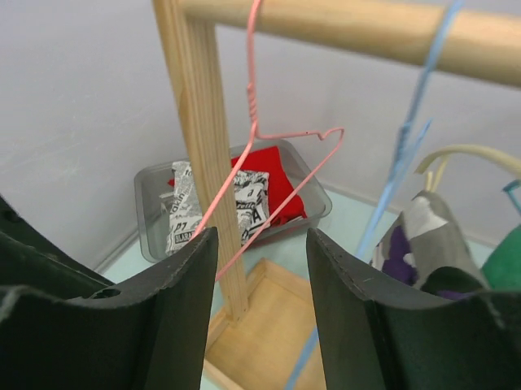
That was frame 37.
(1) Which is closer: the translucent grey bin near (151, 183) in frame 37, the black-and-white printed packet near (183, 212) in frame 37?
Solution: the black-and-white printed packet
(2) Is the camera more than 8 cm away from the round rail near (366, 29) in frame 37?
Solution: yes
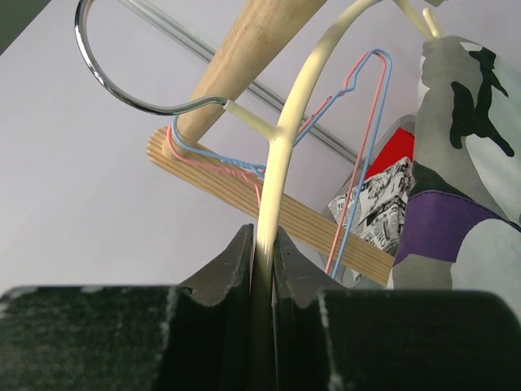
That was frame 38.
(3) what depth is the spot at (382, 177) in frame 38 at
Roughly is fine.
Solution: 79 cm
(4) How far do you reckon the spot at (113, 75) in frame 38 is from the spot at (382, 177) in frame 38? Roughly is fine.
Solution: 70 cm
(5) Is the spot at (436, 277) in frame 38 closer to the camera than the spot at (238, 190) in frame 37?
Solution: yes
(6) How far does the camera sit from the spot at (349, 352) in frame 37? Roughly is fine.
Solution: 7 cm
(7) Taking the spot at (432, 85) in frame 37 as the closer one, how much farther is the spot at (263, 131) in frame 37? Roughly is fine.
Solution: 30 cm
